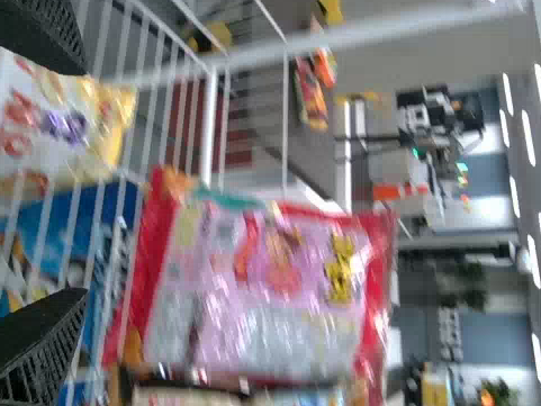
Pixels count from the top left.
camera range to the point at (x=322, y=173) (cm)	151.5
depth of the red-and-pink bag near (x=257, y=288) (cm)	37.1
